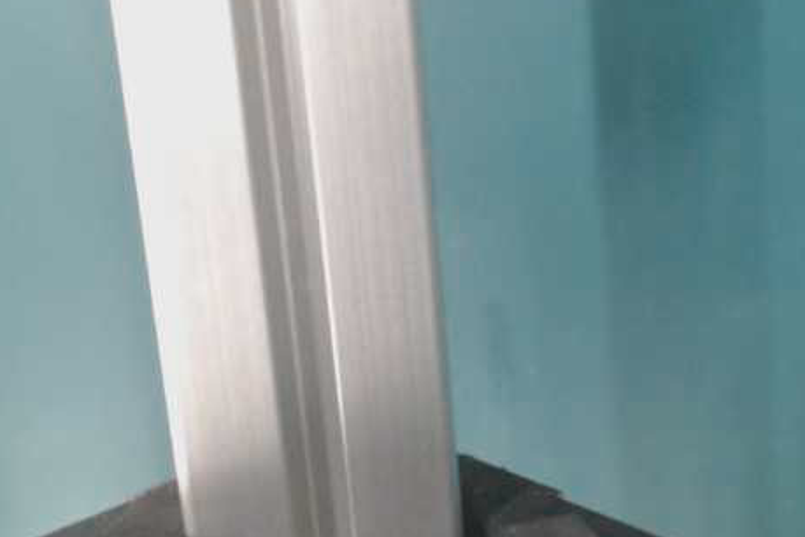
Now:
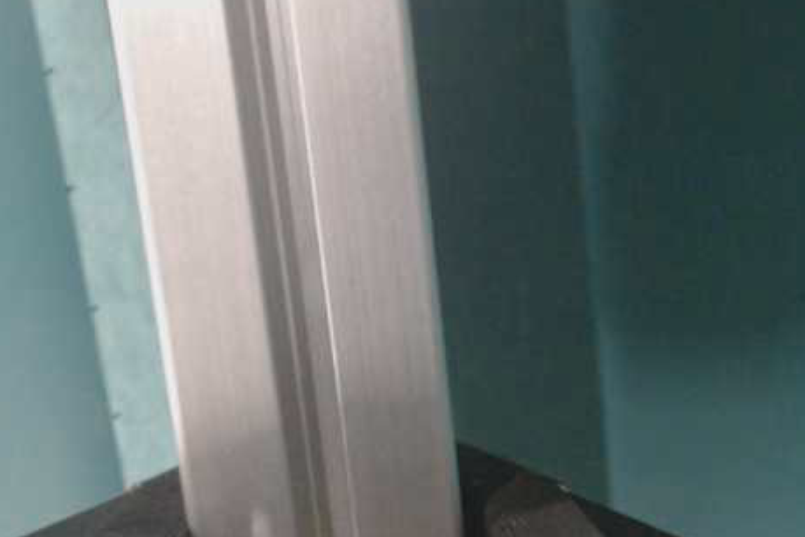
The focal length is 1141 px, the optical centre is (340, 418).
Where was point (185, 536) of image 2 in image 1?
on the gripper
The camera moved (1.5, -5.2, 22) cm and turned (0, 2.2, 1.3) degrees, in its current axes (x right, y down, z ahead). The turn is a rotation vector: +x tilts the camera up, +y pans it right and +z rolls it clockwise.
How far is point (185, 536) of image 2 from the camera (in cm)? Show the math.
Match in image 1: it moves with the camera, so can't triangulate
Depth by eye ≈ 11.6 cm
